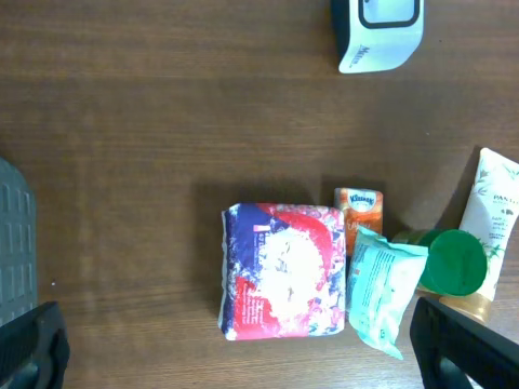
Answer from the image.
How far forward must the end effector still travel before its fingertips draw level with the white barcode scanner?

0.361 meters.

Right or left: which way to slide the gripper toward the white barcode scanner?

Right.

To center the gripper's aim on the white barcode scanner, which vertical direction in the camera picture?

Up.

